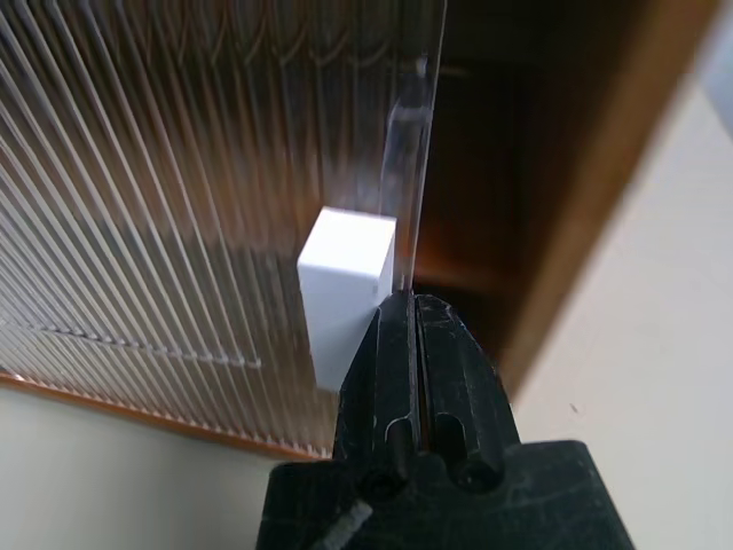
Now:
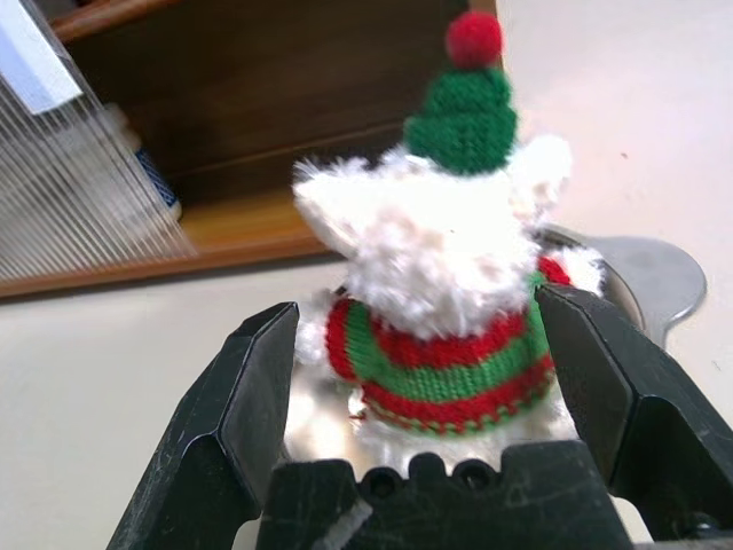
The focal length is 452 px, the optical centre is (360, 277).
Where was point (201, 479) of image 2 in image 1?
on the gripper
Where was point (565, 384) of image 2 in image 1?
on the gripper
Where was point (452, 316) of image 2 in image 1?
out of view
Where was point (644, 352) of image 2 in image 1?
on the gripper
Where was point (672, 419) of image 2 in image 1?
on the gripper
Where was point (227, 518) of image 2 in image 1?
on the gripper
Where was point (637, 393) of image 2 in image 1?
on the gripper
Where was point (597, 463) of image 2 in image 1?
on the gripper
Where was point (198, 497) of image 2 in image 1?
on the gripper
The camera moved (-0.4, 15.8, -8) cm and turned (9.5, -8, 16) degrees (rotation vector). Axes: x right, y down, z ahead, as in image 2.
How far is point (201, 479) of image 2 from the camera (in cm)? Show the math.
Same point in image 1: it moves with the camera, so can't triangulate
Depth ≈ 6.6 cm
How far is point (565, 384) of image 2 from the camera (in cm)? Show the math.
Same point in image 1: it moves with the camera, so can't triangulate
Depth ≈ 9.6 cm
